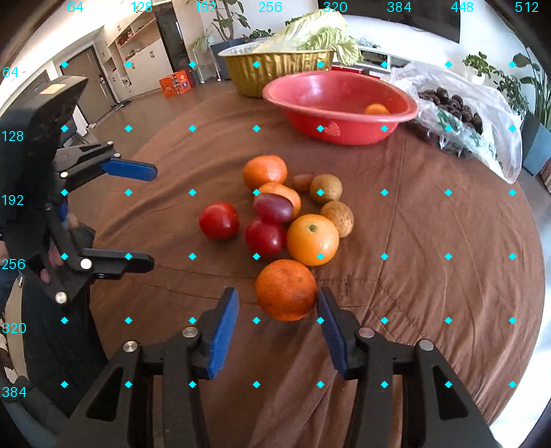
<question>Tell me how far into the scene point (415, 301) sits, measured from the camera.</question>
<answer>5 in</answer>
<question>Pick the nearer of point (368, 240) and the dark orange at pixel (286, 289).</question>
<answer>the dark orange at pixel (286, 289)</answer>
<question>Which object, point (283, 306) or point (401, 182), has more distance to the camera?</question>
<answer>point (401, 182)</answer>
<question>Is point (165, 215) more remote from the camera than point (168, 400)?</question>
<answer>yes</answer>
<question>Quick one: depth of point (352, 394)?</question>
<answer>4 in</answer>
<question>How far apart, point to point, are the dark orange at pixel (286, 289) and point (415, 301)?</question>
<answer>4 in</answer>
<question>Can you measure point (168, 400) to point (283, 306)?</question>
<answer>3 in</answer>
